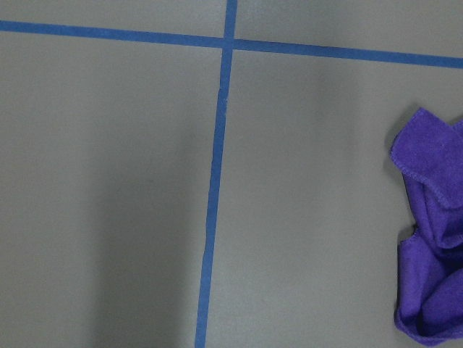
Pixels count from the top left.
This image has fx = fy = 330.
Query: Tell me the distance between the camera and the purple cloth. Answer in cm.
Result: Maybe 30.4cm.
